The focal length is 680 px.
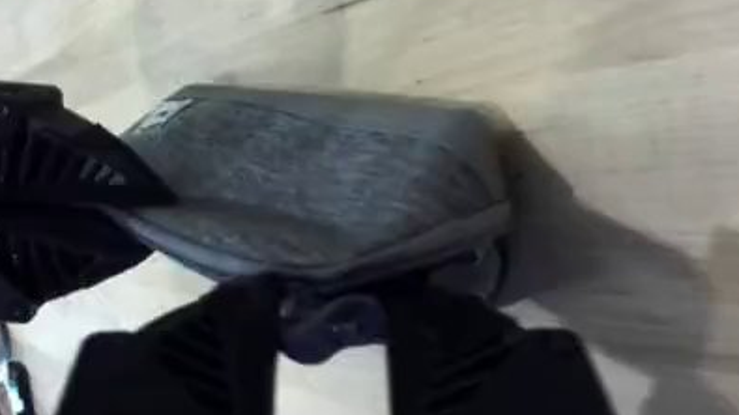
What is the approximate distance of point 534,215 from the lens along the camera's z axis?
237mm

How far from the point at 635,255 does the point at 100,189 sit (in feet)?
0.60

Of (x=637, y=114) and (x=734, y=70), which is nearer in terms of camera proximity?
(x=734, y=70)

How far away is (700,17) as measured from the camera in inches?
7.49

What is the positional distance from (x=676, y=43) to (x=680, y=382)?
0.10 m

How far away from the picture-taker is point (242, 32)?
341 millimetres

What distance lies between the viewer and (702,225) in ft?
0.65

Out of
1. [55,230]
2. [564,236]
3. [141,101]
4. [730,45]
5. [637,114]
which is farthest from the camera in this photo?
[141,101]

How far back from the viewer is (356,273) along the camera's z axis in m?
0.20

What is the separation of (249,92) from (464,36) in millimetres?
96

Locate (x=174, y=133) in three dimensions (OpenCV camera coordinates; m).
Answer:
(-0.081, -0.031, 0.283)

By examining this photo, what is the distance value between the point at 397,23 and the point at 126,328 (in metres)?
0.36

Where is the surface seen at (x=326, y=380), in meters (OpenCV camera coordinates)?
(-0.022, 0.087, 0.339)

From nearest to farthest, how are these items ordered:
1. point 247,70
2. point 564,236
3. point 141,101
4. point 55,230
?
point 564,236 → point 55,230 → point 247,70 → point 141,101

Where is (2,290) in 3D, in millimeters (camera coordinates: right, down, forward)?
(-138, 31, 249)

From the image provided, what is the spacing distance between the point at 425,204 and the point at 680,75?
0.08 m

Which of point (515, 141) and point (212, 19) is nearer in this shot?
point (515, 141)

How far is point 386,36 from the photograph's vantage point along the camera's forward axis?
272 millimetres

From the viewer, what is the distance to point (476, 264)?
0.724 ft

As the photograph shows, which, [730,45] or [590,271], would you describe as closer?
[730,45]

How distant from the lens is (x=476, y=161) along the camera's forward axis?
8.92 inches

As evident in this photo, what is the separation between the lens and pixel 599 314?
0.23 meters

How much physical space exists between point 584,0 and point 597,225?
6.8cm
